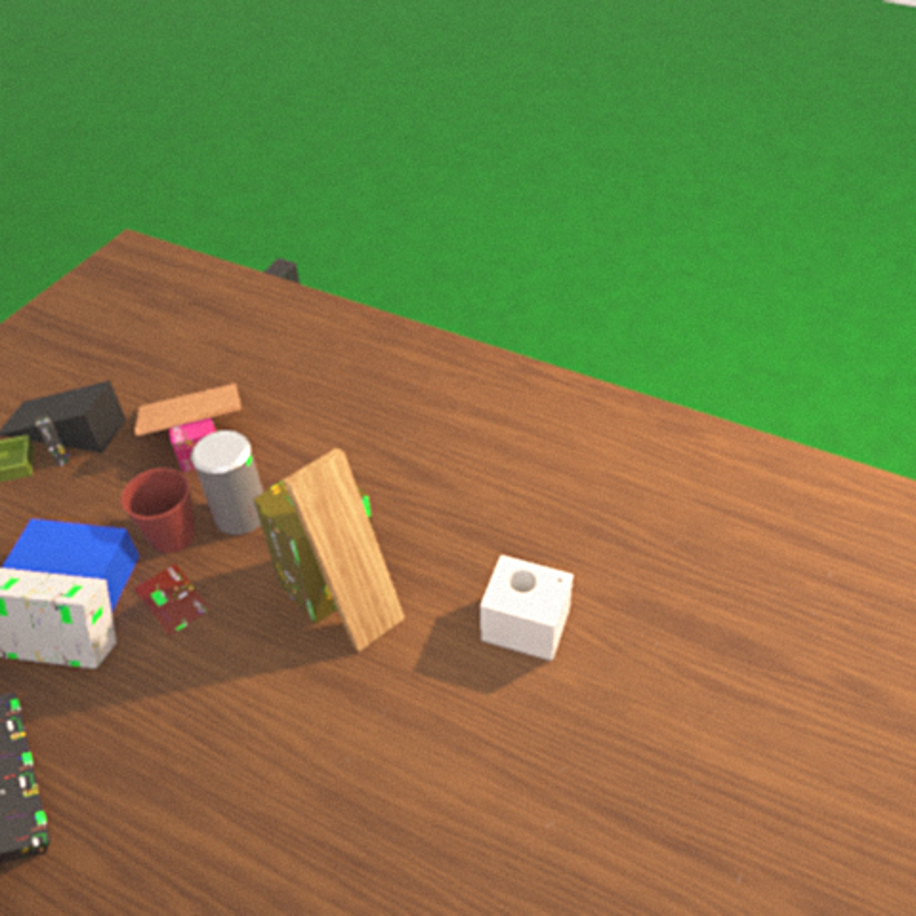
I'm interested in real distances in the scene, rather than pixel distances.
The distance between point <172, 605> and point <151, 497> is 6 in.
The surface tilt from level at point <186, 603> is 0°.
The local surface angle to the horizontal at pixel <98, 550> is 0°.
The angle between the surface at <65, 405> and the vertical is 65°.
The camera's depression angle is 47°.
